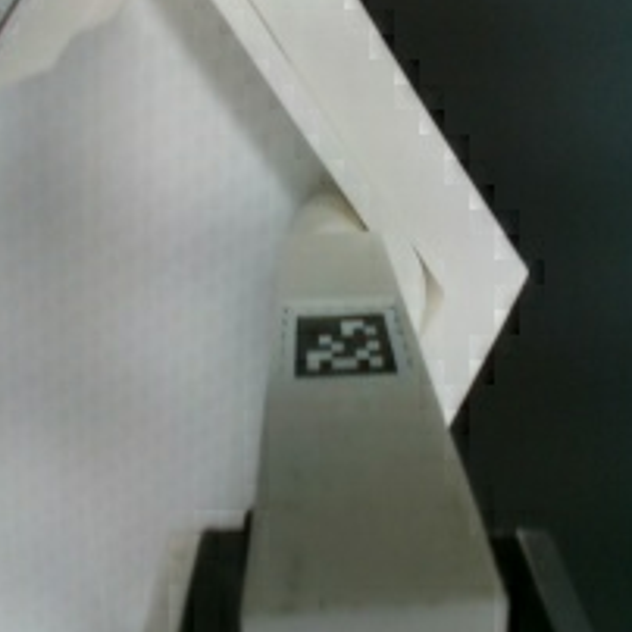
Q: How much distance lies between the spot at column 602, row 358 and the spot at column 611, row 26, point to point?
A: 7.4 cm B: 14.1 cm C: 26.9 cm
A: A
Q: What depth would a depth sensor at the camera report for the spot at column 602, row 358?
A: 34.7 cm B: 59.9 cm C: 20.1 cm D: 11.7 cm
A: C
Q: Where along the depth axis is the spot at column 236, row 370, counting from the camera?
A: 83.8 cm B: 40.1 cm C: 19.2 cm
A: C
